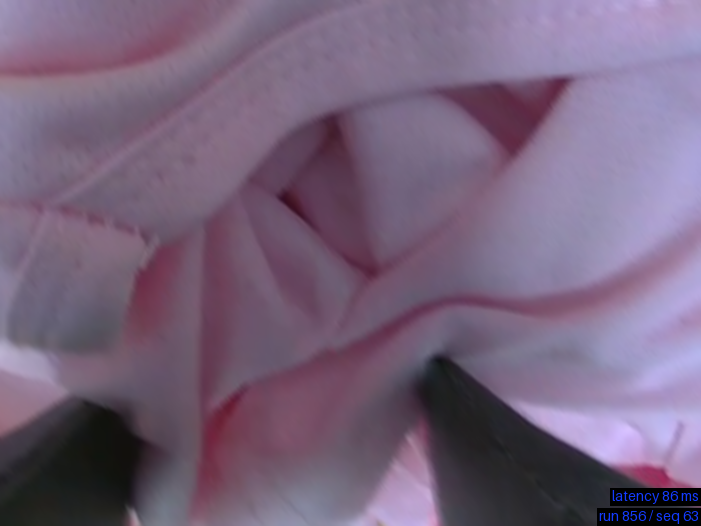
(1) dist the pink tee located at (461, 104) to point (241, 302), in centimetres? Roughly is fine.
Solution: 4 cm.
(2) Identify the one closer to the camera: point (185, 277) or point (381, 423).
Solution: Point (185, 277).
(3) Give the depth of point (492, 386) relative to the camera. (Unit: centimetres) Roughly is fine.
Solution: 13 cm.
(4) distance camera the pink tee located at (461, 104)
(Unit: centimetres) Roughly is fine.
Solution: 11 cm.
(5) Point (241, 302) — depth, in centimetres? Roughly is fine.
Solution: 12 cm.
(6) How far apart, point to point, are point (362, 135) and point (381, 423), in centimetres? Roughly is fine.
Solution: 5 cm.
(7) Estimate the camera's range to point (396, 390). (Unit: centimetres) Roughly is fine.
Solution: 13 cm.
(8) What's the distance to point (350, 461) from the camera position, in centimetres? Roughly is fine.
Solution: 13 cm.
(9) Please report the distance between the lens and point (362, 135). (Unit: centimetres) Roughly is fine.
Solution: 11 cm.
